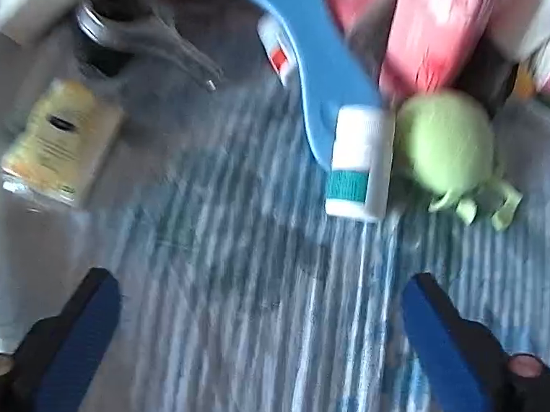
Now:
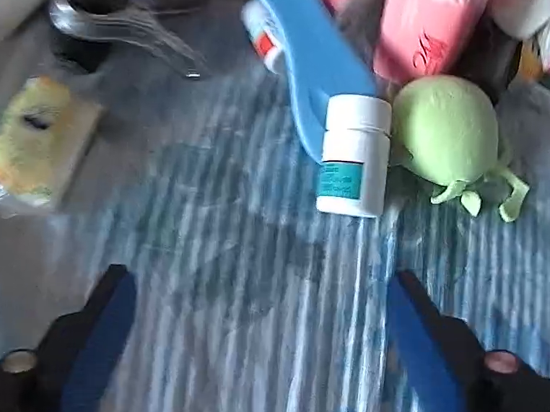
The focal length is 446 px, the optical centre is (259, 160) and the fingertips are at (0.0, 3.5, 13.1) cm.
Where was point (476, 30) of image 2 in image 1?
[475, 51]
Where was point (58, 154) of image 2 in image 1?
[82, 155]
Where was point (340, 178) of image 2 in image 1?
[346, 184]
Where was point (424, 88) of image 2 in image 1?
[425, 103]
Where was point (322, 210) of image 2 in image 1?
[330, 213]
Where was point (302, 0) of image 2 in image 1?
[316, 20]
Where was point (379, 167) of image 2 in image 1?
[382, 176]
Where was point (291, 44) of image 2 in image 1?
[303, 59]
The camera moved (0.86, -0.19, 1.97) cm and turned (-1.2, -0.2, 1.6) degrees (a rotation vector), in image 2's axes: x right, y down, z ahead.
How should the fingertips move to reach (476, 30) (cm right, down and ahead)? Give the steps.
Match in image 1: (475, 51)
Lens distortion: too large to triangulate
Depth ≈ 27.5 cm
Right of the camera ≈ 15.2 cm
Down from the camera ≈ -9.1 cm
Offset = (right, down, depth) - fingertips = (15.2, -9.1, 27.5) - (0.0, 3.5, 13.1) = (15.2, -12.6, 14.4) cm
Between the fingers? no
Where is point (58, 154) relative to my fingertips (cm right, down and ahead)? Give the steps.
Match in image 1: (82, 155)
Lens distortion: too large to triangulate
Depth ≈ 23.3 cm
Right of the camera ≈ -11.3 cm
Down from the camera ≈ -0.4 cm
Offset = (right, down, depth) - fingertips = (-11.3, -0.4, 23.3) - (0.0, 3.5, 13.1) = (-11.3, -3.9, 10.2) cm
Between the fingers? no
